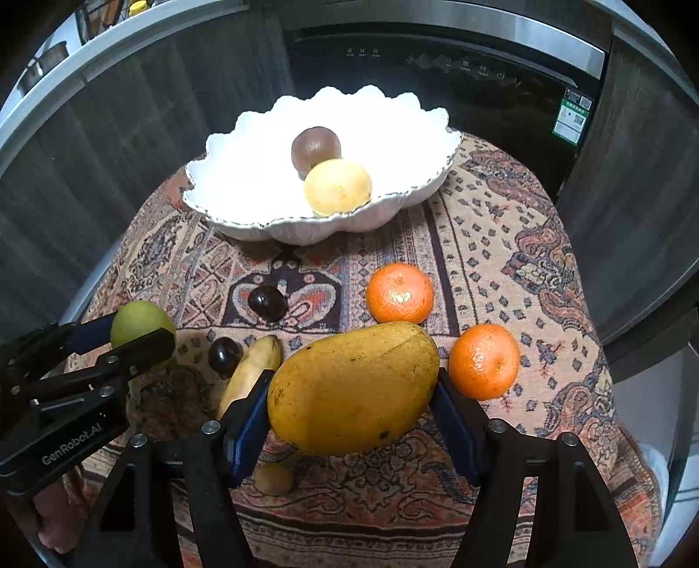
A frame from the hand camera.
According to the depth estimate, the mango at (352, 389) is 8.9 centimetres from the camera.
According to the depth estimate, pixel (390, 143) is 28.8 centimetres from the camera.
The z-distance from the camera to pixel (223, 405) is 15.2 centimetres.
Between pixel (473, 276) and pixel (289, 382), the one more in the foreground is pixel (289, 382).
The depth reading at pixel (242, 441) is 6.8 centimetres.
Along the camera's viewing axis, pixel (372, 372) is 9.3 centimetres out.
